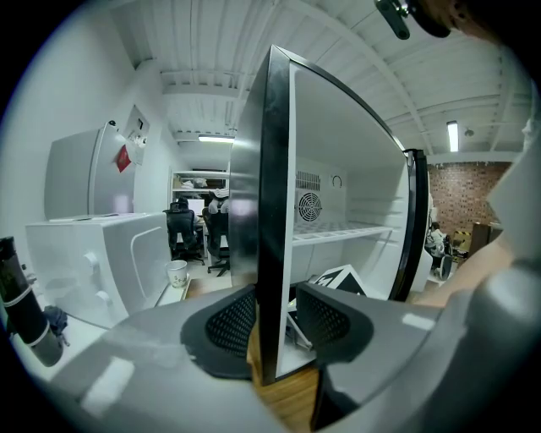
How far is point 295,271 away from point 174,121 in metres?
3.652

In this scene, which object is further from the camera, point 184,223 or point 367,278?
point 184,223

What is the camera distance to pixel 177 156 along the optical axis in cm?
271.5

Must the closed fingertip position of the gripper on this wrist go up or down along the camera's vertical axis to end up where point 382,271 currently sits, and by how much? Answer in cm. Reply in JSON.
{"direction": "down", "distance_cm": 10.1}

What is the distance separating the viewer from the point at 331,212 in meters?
0.396

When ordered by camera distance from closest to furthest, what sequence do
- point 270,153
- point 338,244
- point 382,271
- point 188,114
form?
point 270,153
point 382,271
point 338,244
point 188,114

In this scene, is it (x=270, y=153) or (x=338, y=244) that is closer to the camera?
(x=270, y=153)

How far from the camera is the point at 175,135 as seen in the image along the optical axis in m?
2.398

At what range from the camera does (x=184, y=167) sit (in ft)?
10.085

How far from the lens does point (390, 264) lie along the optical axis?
0.280 m

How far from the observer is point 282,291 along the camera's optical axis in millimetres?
109

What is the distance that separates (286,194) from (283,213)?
0.046ft

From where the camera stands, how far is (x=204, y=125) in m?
2.355

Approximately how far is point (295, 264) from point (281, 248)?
0.296 meters

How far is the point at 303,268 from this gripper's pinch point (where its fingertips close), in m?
0.300

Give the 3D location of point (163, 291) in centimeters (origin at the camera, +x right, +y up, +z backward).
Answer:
(-36.8, -23.5, -31.0)

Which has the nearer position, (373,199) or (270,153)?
(270,153)

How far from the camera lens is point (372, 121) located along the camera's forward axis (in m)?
0.147

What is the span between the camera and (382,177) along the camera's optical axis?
29.9cm

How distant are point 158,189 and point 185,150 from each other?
1.732 meters

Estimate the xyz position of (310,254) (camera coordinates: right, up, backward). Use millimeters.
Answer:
(112, -106, -387)

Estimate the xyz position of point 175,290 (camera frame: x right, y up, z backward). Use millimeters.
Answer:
(-336, -237, -335)

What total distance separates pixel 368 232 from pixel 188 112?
3332 millimetres

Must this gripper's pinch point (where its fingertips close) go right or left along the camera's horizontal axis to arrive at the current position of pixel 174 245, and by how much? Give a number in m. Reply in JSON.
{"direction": "left", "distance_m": 1.608}

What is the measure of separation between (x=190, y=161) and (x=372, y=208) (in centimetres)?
420.5

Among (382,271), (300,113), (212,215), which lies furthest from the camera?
(212,215)

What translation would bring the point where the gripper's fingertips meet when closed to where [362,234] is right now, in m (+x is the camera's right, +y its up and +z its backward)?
(0.151, 0.027, -0.097)
